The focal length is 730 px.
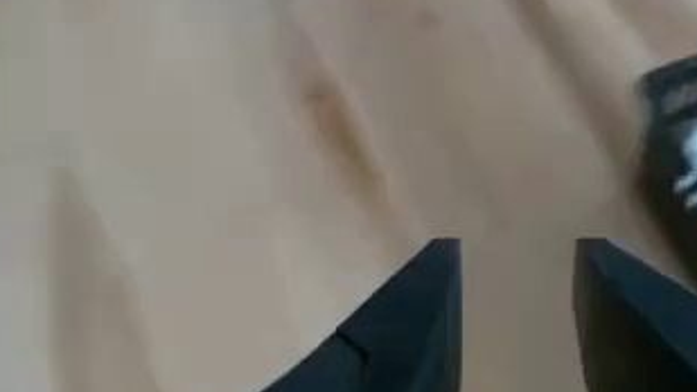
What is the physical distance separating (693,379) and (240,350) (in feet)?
0.664

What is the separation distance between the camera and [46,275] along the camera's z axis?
0.263m

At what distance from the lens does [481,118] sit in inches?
11.41

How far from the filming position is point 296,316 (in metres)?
0.256

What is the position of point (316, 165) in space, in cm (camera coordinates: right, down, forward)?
(-1.1, -1.2, 28.1)

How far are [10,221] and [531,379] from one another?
0.187 metres

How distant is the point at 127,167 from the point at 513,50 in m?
0.161

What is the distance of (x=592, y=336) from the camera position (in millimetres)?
92

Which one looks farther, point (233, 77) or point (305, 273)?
point (233, 77)

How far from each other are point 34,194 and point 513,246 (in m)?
0.171

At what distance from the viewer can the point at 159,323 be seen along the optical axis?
0.256 metres

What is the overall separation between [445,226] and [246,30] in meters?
0.118

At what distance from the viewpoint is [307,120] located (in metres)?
0.290

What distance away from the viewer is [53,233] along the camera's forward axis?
0.270 meters

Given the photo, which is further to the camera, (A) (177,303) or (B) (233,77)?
(B) (233,77)

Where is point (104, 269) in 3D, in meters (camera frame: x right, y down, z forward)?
(-0.081, 0.024, 0.264)

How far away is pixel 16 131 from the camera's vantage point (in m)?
0.288

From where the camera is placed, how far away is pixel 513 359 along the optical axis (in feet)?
0.814

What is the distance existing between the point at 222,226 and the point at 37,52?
108 mm

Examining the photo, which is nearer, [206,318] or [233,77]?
[206,318]

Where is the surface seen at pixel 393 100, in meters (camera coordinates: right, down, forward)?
(0.019, -0.039, 0.294)
